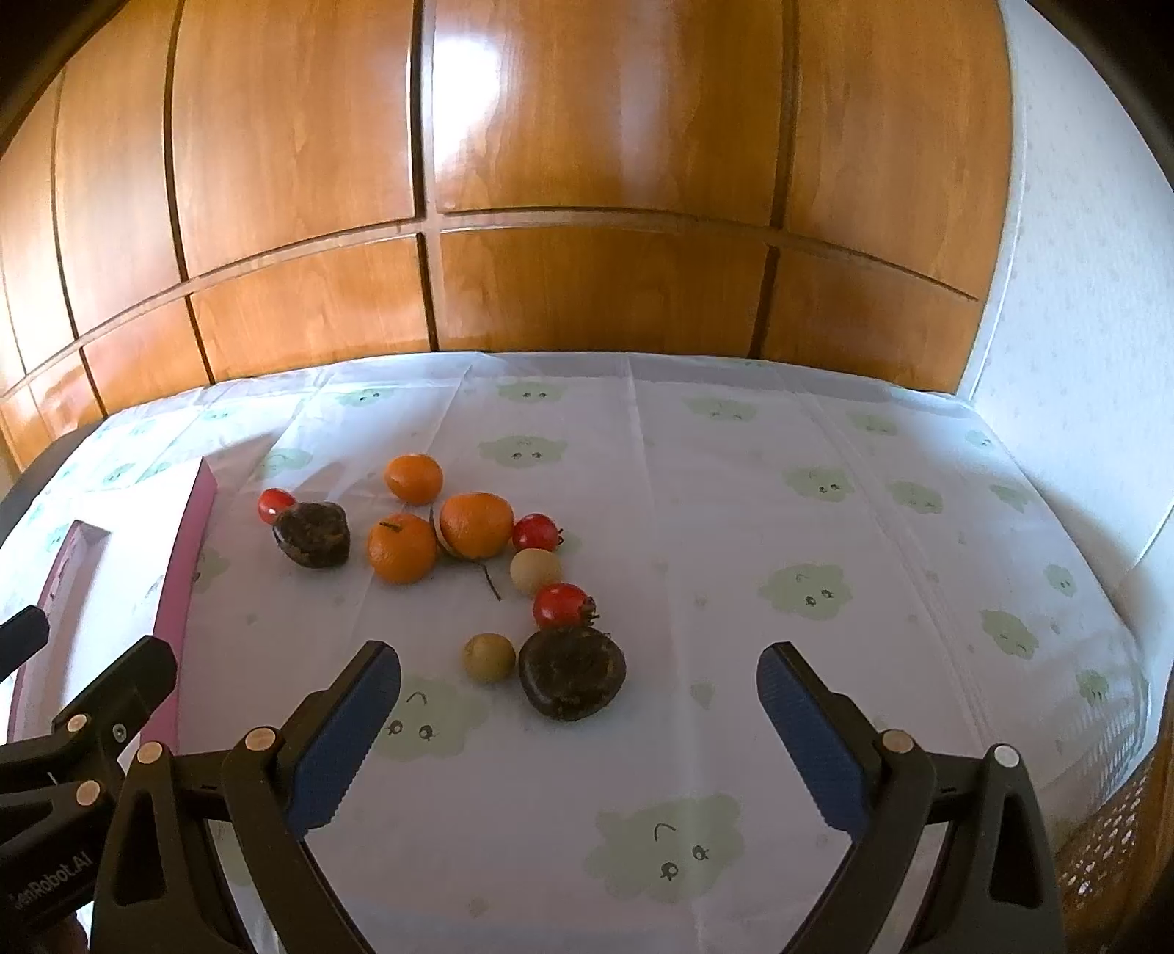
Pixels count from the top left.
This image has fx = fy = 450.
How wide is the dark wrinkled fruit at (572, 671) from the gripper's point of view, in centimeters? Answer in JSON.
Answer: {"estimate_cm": 4.5}
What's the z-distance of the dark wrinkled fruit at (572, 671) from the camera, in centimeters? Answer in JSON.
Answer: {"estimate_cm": 17.9}
